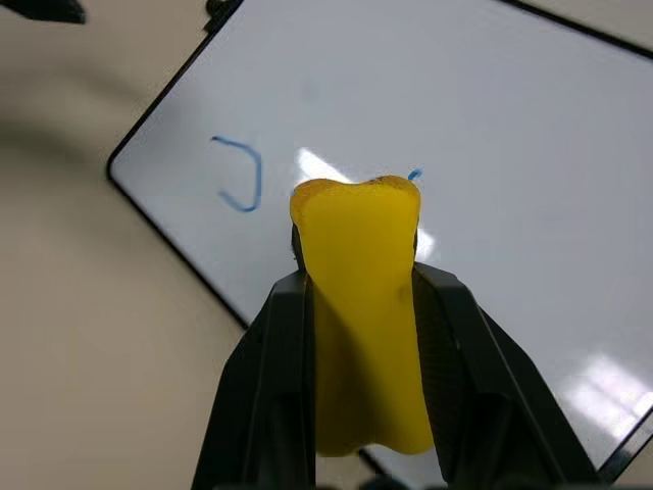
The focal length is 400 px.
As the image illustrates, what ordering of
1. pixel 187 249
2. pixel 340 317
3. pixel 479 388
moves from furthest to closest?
1. pixel 187 249
2. pixel 340 317
3. pixel 479 388

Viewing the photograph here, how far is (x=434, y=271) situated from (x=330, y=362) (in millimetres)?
32

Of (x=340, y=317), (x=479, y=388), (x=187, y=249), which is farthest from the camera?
(x=187, y=249)

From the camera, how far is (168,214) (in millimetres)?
222

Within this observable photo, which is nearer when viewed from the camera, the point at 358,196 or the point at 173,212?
the point at 358,196

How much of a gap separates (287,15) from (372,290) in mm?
200

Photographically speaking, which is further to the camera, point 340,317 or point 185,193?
point 185,193

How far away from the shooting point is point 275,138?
0.214m

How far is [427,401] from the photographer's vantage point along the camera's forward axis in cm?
8.4

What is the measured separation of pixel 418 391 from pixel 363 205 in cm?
4.6

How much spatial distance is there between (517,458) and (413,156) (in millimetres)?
149

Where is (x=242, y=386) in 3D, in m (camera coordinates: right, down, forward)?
(-0.013, 0.023, 0.064)

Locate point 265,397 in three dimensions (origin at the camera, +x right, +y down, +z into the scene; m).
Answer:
(-0.009, 0.023, 0.061)

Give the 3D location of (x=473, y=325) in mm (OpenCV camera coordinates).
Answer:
(27, 14, 71)

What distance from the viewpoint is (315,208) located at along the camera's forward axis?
0.097 meters

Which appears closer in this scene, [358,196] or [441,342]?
[441,342]

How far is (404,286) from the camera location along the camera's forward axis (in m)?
0.097

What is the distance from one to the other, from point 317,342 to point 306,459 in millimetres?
30

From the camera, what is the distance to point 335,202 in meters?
0.097

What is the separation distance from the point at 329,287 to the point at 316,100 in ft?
0.476

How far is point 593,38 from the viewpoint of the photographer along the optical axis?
0.183 meters

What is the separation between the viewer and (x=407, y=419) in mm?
93

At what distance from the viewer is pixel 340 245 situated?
9.6 cm
